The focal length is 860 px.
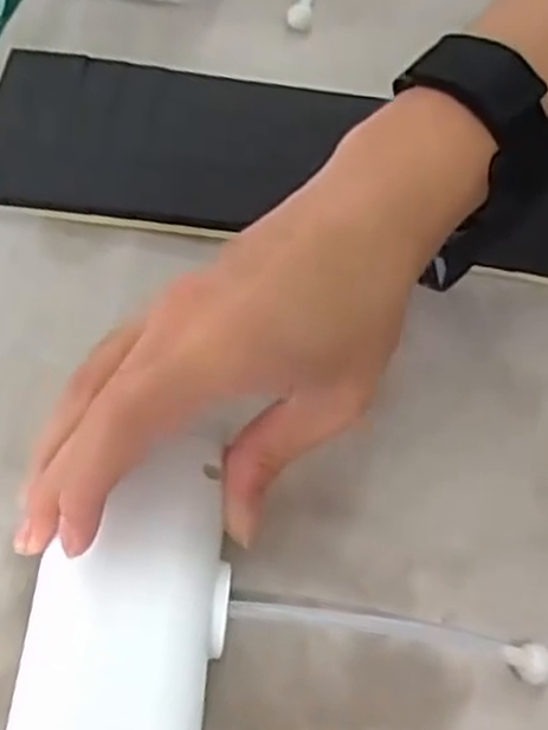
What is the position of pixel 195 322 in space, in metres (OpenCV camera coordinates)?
(-0.025, -0.013, 0.267)

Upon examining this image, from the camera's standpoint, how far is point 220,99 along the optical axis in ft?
1.40

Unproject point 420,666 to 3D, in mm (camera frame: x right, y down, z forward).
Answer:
(54, 111, 319)

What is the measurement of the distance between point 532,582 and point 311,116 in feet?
0.80

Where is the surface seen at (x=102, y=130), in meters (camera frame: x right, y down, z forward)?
(-0.084, -0.115, 0.414)

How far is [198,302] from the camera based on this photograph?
273 millimetres

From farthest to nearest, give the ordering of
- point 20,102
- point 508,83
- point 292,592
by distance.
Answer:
point 20,102 > point 292,592 > point 508,83

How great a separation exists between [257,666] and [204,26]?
13.21 inches

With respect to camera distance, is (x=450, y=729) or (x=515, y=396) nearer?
(x=450, y=729)

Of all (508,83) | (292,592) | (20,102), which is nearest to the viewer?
(508,83)

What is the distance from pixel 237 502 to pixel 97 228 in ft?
0.54

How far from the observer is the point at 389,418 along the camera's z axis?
369 millimetres

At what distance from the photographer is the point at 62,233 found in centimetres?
39.1

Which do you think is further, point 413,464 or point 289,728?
point 413,464

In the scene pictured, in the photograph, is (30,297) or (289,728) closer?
(289,728)

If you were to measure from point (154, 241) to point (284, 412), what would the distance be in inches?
5.36

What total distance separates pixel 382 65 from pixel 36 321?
23.0 cm

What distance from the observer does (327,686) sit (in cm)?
31.4

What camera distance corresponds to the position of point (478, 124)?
11.62 inches

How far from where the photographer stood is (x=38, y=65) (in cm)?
42.8

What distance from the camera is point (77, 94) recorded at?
42.4 cm

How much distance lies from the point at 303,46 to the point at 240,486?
26.6 centimetres

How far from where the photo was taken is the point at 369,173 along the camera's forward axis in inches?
11.90
